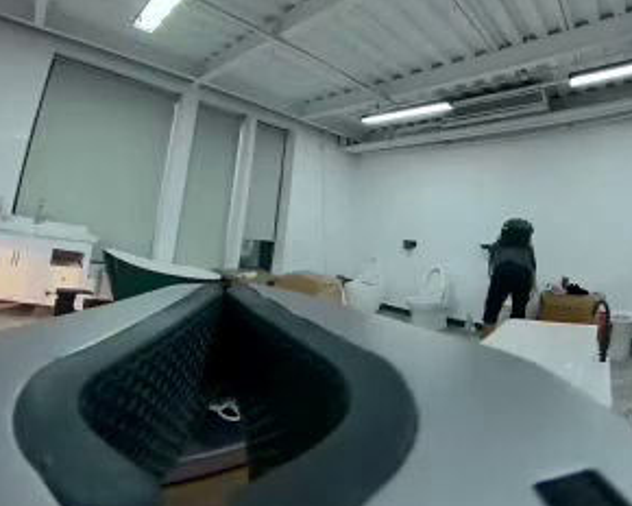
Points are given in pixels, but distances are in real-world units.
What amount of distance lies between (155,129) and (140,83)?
587mm

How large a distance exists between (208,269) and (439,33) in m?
3.454

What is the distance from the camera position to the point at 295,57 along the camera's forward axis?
3018 mm

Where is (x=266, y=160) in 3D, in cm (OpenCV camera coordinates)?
(-68.1, -130.8, 465.3)

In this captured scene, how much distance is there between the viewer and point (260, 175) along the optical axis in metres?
4.599

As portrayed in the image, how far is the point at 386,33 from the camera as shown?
2.530m

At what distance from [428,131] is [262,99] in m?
2.394

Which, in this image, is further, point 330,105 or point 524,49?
point 330,105

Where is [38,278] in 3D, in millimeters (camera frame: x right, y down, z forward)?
(-2220, 397, 2248)

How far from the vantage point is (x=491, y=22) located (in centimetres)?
228.8

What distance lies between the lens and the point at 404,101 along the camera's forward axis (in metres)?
3.916

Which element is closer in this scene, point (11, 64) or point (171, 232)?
point (11, 64)

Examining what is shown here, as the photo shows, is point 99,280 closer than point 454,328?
Yes

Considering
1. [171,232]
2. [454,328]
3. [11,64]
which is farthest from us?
[454,328]

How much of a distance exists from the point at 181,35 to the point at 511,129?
13.015ft

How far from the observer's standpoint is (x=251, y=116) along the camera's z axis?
418.1 cm

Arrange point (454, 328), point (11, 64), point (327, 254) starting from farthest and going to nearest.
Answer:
point (327, 254) > point (454, 328) > point (11, 64)

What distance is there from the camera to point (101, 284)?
3083 mm

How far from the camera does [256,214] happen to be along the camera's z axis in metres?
4.646

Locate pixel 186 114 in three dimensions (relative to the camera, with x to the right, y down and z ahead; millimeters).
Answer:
(-1518, -1589, 3478)

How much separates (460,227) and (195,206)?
3.476 m

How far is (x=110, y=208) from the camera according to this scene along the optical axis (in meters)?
3.111

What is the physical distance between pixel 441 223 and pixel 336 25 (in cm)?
317.4
